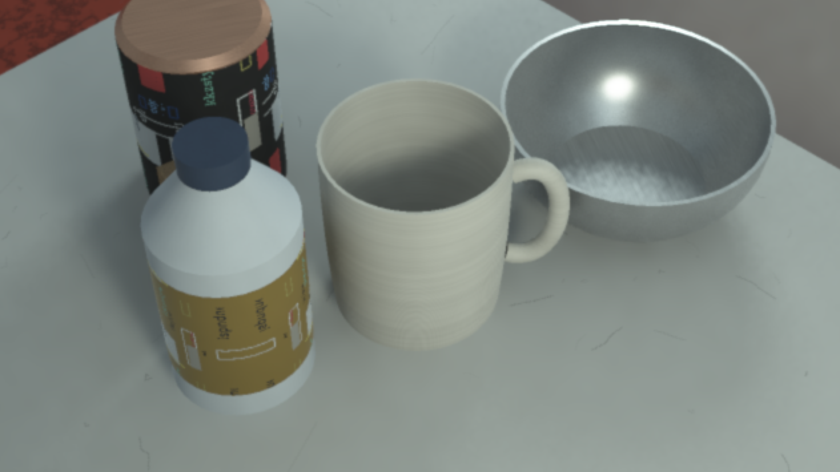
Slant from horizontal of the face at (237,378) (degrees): 90
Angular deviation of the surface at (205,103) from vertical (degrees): 0
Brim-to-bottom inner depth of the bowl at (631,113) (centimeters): 5
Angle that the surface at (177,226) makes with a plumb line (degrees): 36
